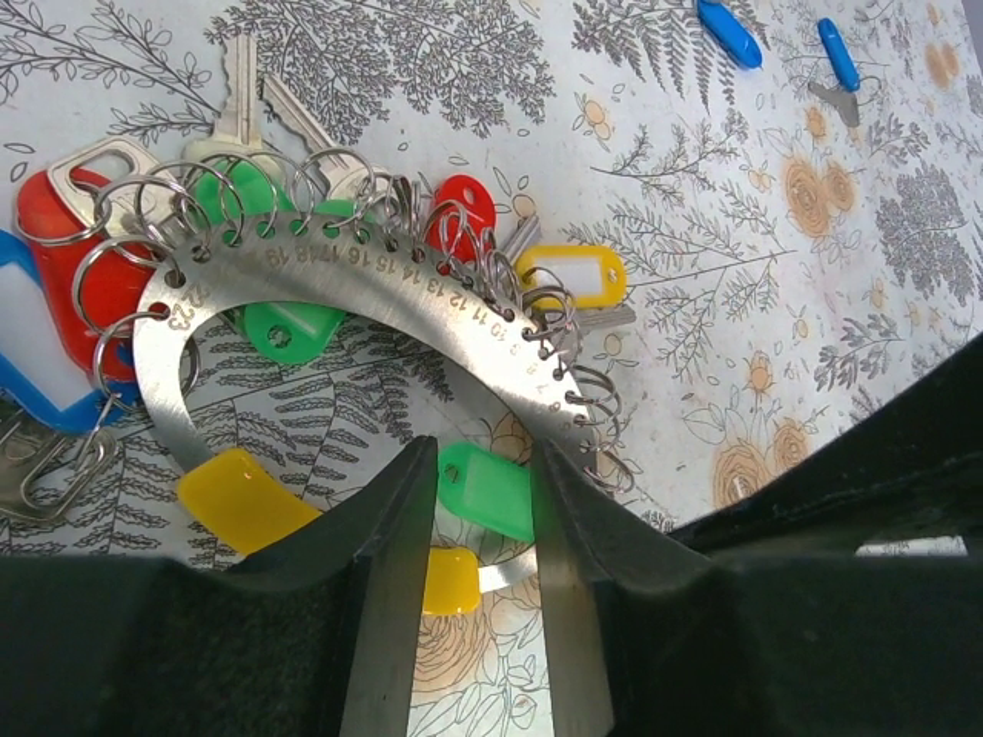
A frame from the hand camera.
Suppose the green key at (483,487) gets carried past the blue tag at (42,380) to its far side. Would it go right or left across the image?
left
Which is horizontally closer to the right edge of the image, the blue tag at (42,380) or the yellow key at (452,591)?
the yellow key
